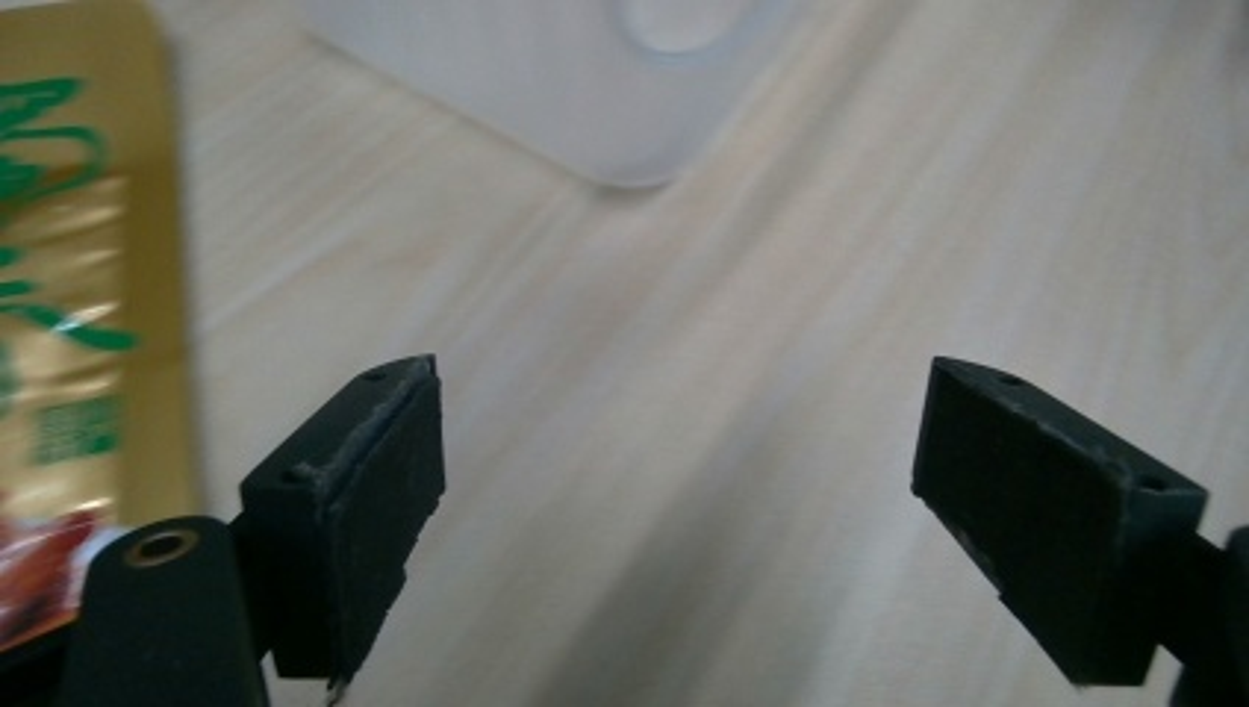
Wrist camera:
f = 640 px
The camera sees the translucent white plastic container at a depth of 0.19 metres.
